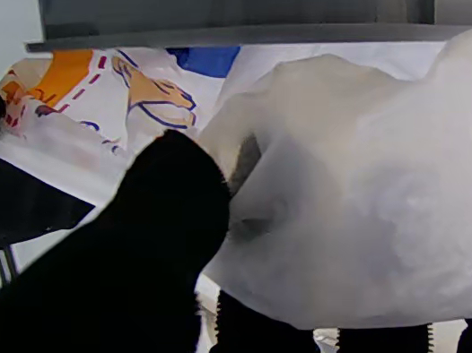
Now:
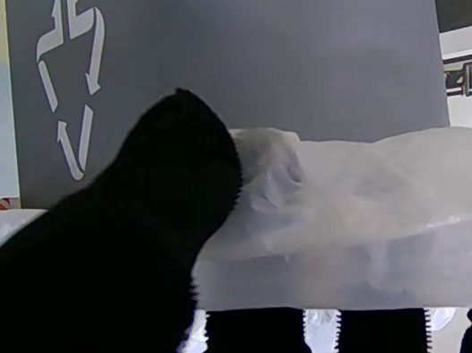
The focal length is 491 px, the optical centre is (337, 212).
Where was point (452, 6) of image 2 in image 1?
out of view
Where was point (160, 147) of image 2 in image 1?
on the gripper
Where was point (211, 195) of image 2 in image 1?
on the gripper
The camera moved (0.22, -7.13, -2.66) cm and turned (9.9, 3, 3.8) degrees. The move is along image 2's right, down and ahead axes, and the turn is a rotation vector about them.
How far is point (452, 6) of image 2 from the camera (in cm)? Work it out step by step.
Match in image 1: out of view, so can't triangulate
Depth ≈ 52.0 cm
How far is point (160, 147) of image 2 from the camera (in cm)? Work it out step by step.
Match in image 1: it moves with the camera, so can't triangulate
Depth ≈ 7.4 cm
